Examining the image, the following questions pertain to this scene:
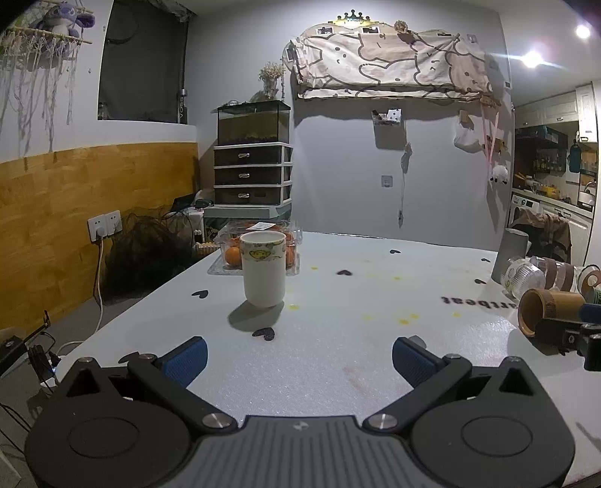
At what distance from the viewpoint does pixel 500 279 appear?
47.8 centimetres

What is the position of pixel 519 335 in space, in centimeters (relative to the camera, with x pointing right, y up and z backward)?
(32.9, -9.3, -31.7)

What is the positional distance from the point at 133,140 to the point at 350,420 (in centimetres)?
129.5

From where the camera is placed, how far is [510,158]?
1.01 meters

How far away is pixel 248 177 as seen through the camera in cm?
117.8

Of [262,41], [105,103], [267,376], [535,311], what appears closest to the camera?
[267,376]

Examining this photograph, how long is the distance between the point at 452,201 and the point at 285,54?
1118 mm

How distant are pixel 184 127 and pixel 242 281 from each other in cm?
122.8

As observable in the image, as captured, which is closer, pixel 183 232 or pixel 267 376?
pixel 267 376

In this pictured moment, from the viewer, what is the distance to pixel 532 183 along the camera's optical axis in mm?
2222

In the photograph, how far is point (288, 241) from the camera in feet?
1.80

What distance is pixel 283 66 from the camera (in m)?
1.13

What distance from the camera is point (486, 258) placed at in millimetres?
627

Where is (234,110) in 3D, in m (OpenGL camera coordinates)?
(-0.305, 0.762, -1.120)

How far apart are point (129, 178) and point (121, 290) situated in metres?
0.47

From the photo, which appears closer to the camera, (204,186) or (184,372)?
(184,372)

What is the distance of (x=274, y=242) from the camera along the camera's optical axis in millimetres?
364

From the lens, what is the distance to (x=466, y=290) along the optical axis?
0.46m

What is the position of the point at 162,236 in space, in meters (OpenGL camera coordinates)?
(-0.487, 0.132, -0.906)

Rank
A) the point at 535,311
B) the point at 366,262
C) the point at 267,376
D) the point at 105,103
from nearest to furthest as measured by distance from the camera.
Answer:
1. the point at 267,376
2. the point at 535,311
3. the point at 366,262
4. the point at 105,103

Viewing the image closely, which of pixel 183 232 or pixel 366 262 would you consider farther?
pixel 183 232

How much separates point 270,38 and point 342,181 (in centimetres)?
90.2

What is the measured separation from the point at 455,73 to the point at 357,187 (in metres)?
0.80
